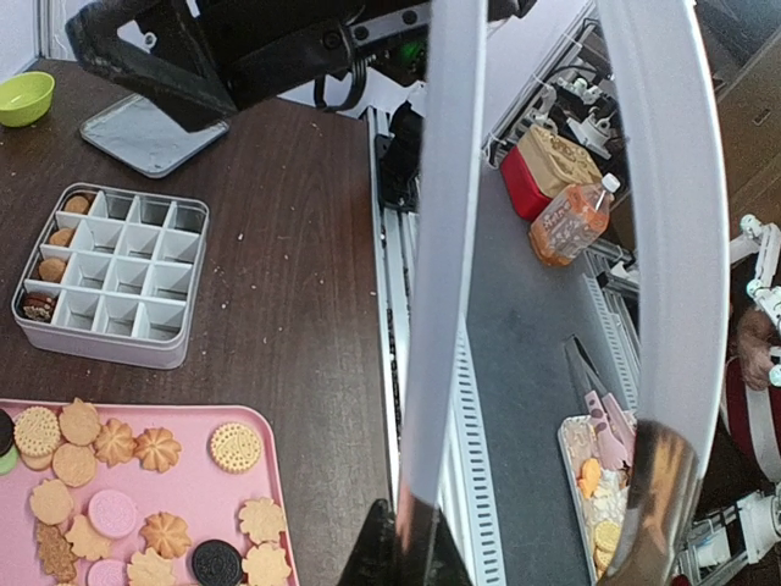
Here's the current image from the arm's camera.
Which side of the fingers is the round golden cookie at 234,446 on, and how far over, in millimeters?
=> Left: 155 millimeters
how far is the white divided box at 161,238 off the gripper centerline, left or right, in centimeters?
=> Left: 25.2 centimeters
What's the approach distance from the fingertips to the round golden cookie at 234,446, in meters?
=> 0.194 meters
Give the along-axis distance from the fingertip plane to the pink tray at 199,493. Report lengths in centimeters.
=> 15.1 centimeters
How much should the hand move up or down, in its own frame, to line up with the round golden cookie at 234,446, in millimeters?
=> Down: 171 millimeters
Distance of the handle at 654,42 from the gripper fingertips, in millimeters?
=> 108 millimeters
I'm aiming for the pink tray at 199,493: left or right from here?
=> Left
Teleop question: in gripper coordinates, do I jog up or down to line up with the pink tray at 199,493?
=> Down
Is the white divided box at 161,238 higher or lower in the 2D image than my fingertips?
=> Higher
